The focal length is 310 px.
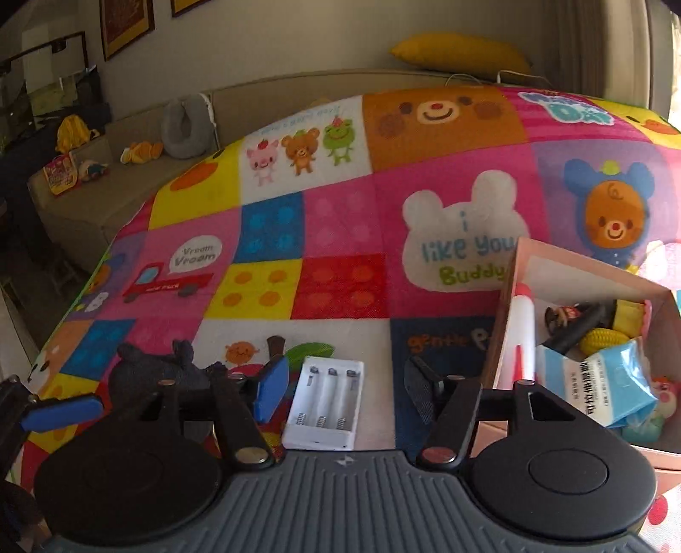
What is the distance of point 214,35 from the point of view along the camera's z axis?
103.2 centimetres

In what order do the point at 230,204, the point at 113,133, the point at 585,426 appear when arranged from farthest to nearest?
the point at 113,133 → the point at 230,204 → the point at 585,426

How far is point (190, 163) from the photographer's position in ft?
3.715

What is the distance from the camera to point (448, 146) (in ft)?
1.054

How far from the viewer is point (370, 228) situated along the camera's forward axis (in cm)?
37.2

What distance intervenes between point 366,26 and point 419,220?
99.8cm

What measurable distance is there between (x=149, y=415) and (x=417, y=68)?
39.82 inches

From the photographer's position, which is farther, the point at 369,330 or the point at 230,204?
the point at 230,204

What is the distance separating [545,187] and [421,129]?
0.515ft

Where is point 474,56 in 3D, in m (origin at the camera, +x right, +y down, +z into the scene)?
(0.350, -0.619, 0.633)

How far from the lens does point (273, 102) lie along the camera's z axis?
3.253 feet

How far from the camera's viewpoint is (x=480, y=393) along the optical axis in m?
0.081

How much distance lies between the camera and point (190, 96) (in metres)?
1.053

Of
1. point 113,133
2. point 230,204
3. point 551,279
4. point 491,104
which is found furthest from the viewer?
point 113,133

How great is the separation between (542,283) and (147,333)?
0.421 m

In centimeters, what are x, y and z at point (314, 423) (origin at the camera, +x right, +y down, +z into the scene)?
(-2.1, 9.5, 20.5)

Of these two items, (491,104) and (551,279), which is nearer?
(551,279)

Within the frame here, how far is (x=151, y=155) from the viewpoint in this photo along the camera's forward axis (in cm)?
121.0

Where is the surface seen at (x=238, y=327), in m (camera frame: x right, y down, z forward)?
(-0.105, 0.040, 0.299)

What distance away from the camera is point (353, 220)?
378mm

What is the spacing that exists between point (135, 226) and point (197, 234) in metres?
0.158

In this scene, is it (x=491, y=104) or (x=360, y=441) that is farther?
(x=491, y=104)

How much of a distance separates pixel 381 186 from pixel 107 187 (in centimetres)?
133.3
